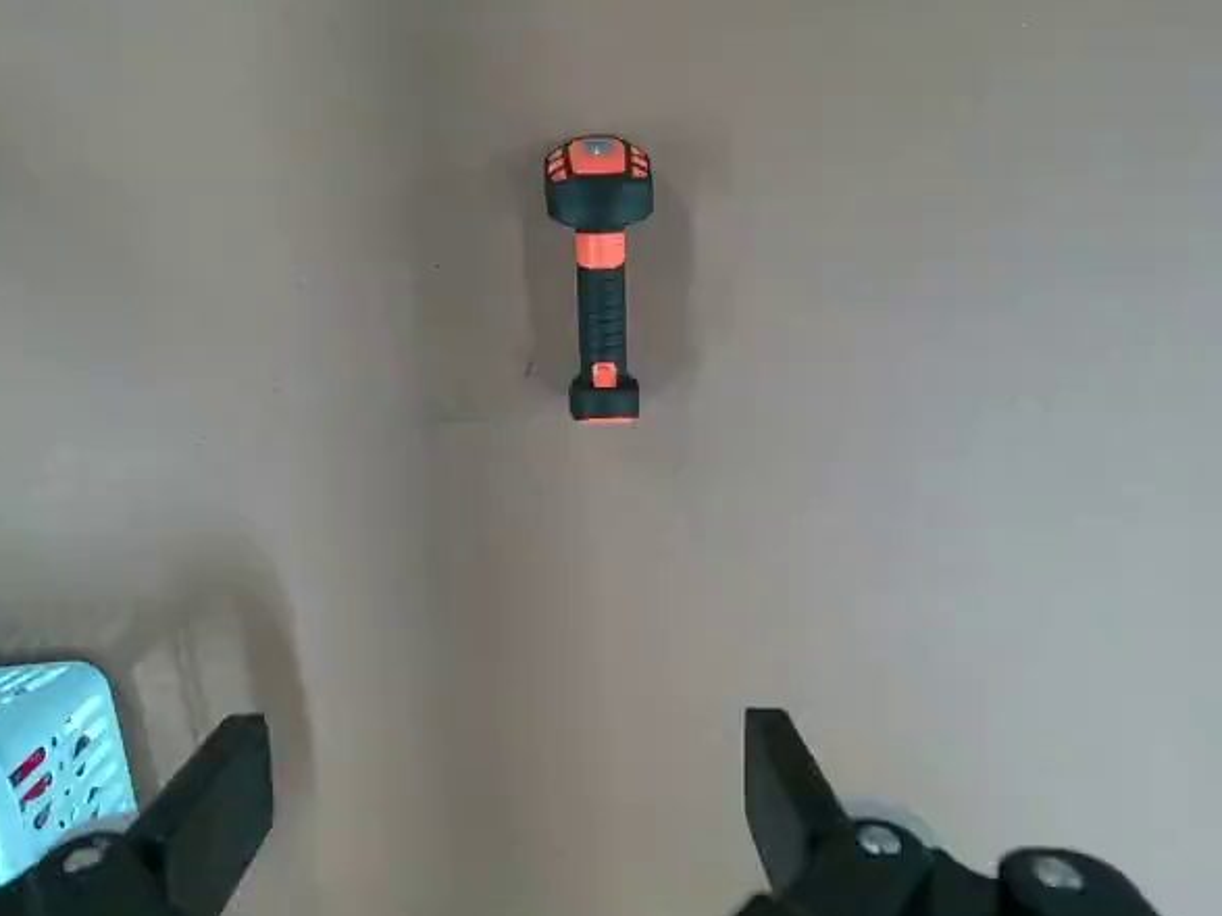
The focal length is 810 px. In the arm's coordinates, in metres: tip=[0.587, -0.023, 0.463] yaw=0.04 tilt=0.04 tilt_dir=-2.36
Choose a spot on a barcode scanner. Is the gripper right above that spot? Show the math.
Barcode scanner: pixel (598, 273)
Spot straight below the gripper: (567, 418)
Gap right in the image ≈ 0.022 m
Gap up in the image ≈ 0.103 m
Image right, in the arm's axes = (cos(yaw), sin(yaw)) = (cos(0.04), sin(0.04)) = (0.999, 0.040)
Image up, in the arm's axes = (-sin(yaw), cos(yaw)) = (-0.040, 0.999)
Move = gap right * image right + gap up * image up = 0.022 * (0.999, 0.040) + 0.103 * (-0.040, 0.999) = (0.018, 0.104) m
Target = tip + move = (0.587, -0.023) + (0.018, 0.104) = (0.605, 0.081) m
Length of the move = sqrt(0.018^2 + 0.104^2) = 0.106 m
Lined up (within 0.02 m)? 0.106 >= 0.02, so no
